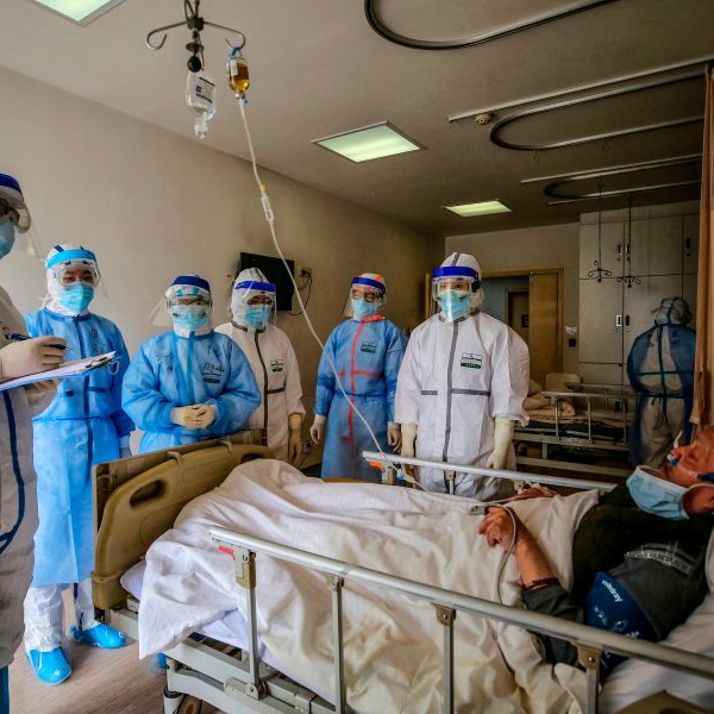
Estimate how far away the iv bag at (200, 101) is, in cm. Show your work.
Opposite edges: (200, 71), (200, 138)
Actual size ≈ 21.0 cm
Apparent size = 138 − 71 = 67 px
Focal length ≈ 500 px
Distance from the camera = focal length × actual size / apparent size = 500 × 21.0 / 67 = 156.7 cm
